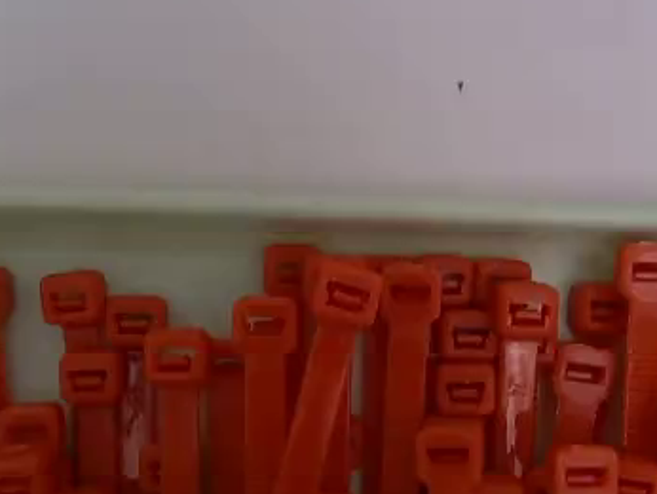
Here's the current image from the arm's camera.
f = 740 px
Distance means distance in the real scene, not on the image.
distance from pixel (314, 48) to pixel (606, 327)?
The distance is about 6.7 centimeters.
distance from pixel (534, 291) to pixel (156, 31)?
The distance is about 7.6 centimeters.
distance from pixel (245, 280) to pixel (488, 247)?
The distance is about 3.9 centimeters.
